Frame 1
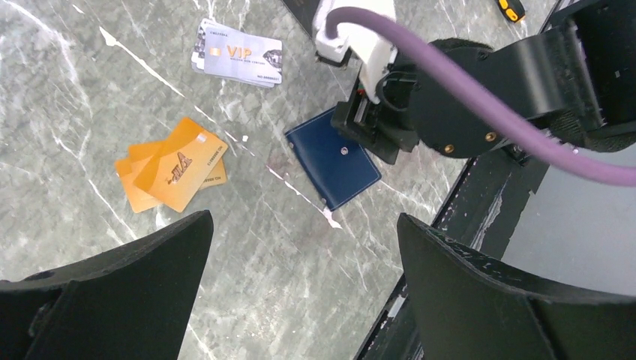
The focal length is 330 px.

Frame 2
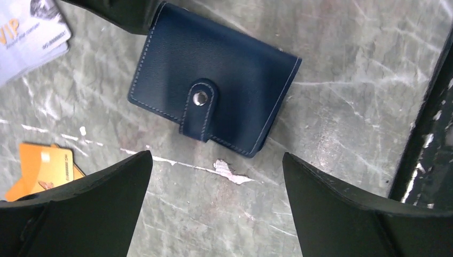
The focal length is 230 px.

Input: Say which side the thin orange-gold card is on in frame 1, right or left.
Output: Left
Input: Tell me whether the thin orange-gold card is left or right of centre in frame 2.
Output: Left
